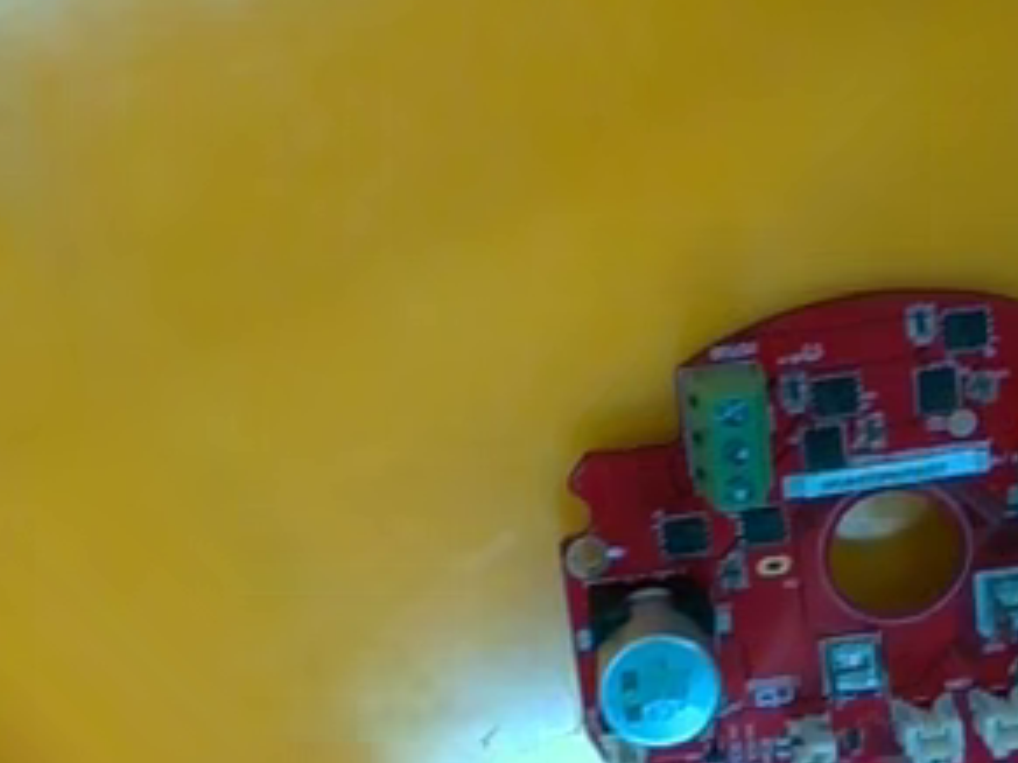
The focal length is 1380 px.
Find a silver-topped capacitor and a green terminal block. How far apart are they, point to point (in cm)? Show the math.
Silver-topped capacitor: at (659, 670), depth ≈ 17.6 cm
Green terminal block: at (729, 428), depth ≈ 18.2 cm
Difference in the image plane ≈ 3.2 cm
Depth difference = 18.2 - 17.6 = 0.6 cm
Total distance = √(difference in the image plane² + depth difference²) = √(3.2² + 0.6²) = 3.3 cm
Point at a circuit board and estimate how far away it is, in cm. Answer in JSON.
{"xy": [718, 600], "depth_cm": 19.1}
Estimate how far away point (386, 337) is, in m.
0.18
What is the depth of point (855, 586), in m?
0.19
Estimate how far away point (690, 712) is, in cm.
17.7
